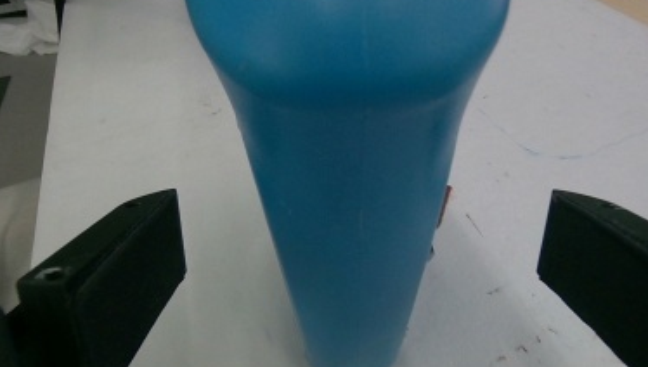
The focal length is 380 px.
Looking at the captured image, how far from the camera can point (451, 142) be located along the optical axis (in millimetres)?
64

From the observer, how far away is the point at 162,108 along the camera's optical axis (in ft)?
0.952

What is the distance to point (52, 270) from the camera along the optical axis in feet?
0.197

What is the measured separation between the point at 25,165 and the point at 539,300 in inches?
58.02

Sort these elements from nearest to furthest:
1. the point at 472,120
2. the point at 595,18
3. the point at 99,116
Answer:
1. the point at 472,120
2. the point at 99,116
3. the point at 595,18

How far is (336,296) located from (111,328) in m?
0.049

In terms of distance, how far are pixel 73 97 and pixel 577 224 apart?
13.83 inches

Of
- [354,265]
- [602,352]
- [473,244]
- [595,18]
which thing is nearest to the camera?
[354,265]

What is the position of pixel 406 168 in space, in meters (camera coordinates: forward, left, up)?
(0.061, -0.013, 0.002)

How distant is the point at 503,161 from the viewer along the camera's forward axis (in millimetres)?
239

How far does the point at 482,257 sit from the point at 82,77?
1.128ft

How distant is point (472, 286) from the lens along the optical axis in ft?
0.616

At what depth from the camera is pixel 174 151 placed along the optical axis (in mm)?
259

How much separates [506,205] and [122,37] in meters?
0.369

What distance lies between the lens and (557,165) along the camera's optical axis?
235mm

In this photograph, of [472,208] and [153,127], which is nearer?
[472,208]

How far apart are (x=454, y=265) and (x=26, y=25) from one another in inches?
82.79

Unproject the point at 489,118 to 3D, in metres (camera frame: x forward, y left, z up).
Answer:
(0.265, -0.117, 0.046)

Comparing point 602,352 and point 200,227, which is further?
point 200,227

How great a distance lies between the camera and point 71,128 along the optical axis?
281 millimetres

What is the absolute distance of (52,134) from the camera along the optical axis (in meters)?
0.279

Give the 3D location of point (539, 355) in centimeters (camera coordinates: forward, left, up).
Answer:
(16.6, -9.6, -7.7)

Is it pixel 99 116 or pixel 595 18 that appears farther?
pixel 595 18
